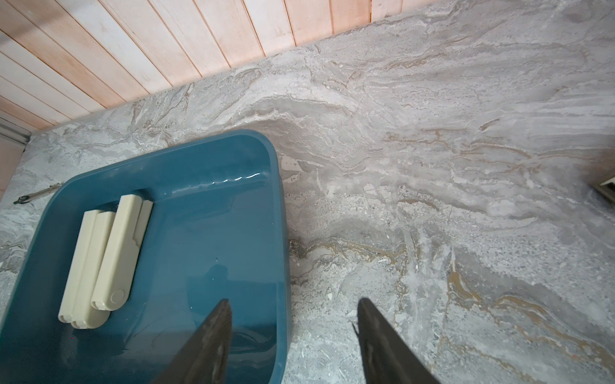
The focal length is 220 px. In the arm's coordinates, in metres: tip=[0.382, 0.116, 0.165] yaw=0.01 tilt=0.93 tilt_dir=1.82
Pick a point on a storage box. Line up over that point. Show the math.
Storage box: pixel (213, 205)
Spot straight below the gripper: (339, 302)
Gap right in the picture ≈ -0.168 m
Gap up in the picture ≈ 0.113 m
Picture right, in the arm's axes = (cos(yaw), sin(yaw)) = (cos(0.01), sin(0.01)) = (1.000, 0.010)
Picture up, in the arm's axes = (-sin(yaw), cos(yaw)) = (-0.010, 1.000)
Move = gap right × picture right + gap up × picture up = -0.168 × (1.000, 0.010) + 0.113 × (-0.010, 1.000) = (-0.169, 0.111) m
Goal = tip + move = (0.382, 0.116) + (-0.169, 0.111) = (0.213, 0.227) m
Length of the move = √((-0.169)² + 0.111²) = 0.202 m
Lined up to begin with (within 0.02 m)? 0.202 ≥ 0.02, so no
